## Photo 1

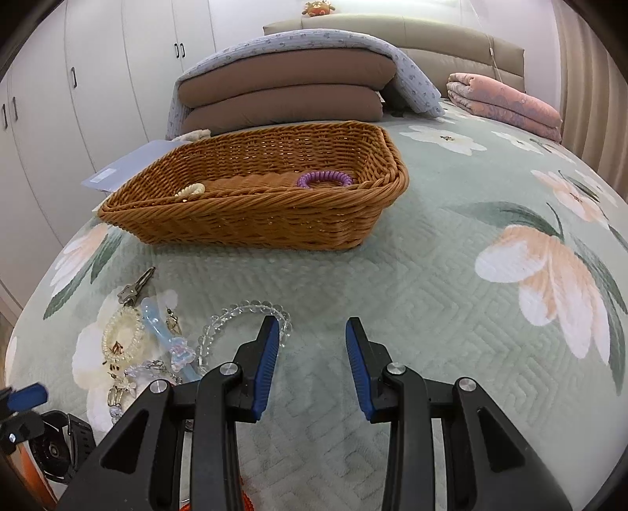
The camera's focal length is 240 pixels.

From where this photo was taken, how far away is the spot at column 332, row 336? Close to 0.134 m.
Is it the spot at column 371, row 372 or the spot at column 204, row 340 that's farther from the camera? The spot at column 204, row 340 is farther.
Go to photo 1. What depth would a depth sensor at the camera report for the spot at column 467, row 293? 0.141 m.
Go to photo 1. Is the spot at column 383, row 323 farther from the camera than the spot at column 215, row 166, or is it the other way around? The spot at column 215, row 166 is farther.
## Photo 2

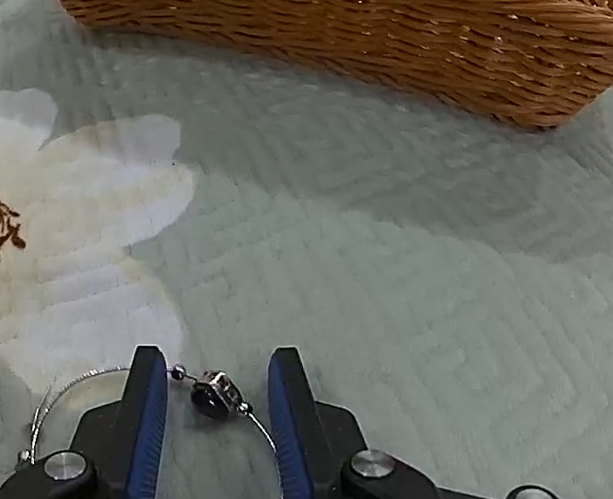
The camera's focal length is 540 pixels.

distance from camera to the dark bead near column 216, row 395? The dark bead near column 216, row 395 sits about 0.117 m away.
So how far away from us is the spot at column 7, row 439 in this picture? 0.106 m.
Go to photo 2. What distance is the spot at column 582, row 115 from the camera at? Depth: 0.212 m.
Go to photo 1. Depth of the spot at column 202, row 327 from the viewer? Roughly 0.146 m.
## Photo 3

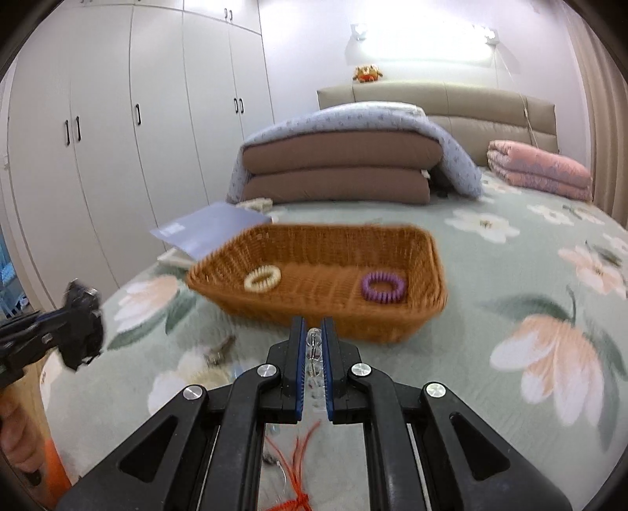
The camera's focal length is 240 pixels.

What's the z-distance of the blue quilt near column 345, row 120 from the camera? 0.607 m from the camera.
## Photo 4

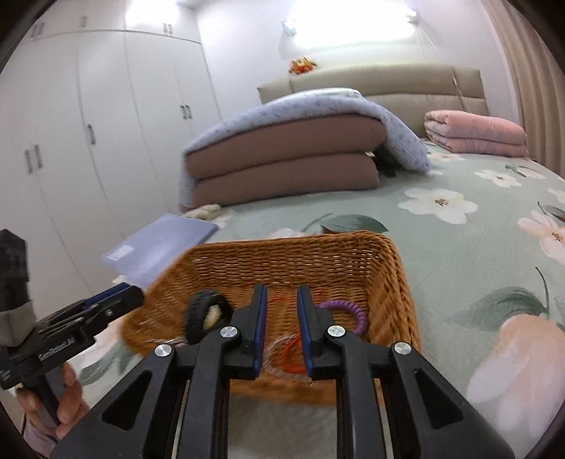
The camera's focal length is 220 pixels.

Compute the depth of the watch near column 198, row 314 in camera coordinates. About 0.162 m from the camera.
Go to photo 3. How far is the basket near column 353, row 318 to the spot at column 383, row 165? Somewhere around 0.577 m.
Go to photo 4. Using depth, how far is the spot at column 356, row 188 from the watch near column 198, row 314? Close to 0.515 m.
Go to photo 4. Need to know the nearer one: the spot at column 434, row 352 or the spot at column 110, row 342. The spot at column 434, row 352 is nearer.
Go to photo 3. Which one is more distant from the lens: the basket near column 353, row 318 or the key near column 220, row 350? The key, I'd say.
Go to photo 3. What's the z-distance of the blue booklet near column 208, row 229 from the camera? Roughly 0.510 m from the viewpoint.
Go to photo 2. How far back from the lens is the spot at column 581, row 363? 0.132 m, roughly.
